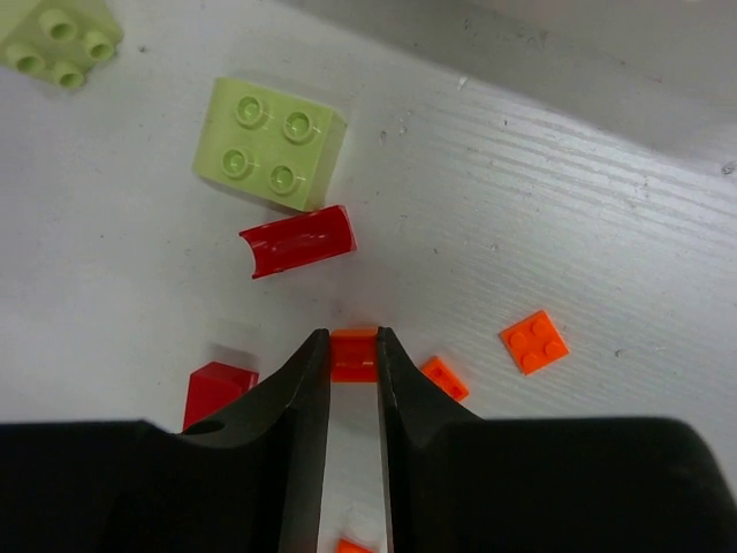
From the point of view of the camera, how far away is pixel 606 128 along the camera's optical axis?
13.9cm

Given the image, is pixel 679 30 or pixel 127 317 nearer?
pixel 679 30

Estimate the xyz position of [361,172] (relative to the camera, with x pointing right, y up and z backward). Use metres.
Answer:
(-0.003, 0.036, -0.153)

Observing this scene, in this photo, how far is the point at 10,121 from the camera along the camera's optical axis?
174 mm

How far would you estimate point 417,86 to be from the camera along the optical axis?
5.78 inches

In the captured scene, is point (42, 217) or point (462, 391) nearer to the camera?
point (462, 391)

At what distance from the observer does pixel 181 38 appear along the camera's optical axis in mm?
159

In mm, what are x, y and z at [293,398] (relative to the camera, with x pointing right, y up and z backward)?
(-15, -23, -88)

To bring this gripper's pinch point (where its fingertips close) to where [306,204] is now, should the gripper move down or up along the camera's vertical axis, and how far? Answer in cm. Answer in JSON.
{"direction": "up", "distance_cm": 4.2}

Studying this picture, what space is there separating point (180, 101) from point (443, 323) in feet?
0.40

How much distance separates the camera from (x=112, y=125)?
16.7 centimetres

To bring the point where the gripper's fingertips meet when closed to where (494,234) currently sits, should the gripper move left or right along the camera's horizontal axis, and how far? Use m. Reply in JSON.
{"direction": "right", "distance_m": 0.045}

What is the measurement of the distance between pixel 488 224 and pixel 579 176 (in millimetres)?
31

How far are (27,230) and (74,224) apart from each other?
0.02m

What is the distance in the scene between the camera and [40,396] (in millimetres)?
187

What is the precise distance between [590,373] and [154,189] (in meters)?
0.17

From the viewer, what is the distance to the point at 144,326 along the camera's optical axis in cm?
17.4

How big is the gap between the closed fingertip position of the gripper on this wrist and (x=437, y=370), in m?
0.03

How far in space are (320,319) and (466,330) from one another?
5.1 centimetres

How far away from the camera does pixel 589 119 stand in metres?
0.14

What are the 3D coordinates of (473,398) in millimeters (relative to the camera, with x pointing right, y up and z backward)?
(35, -40, -155)

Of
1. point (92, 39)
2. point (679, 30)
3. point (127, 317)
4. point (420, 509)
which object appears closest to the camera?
point (420, 509)

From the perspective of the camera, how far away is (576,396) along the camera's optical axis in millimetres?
149

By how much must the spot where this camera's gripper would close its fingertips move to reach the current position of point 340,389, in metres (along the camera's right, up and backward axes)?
(-0.006, -0.020, -0.014)

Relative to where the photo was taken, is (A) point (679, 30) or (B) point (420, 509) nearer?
(B) point (420, 509)

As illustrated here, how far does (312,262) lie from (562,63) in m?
0.10

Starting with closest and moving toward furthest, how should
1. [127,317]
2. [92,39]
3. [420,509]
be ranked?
1. [420,509]
2. [92,39]
3. [127,317]
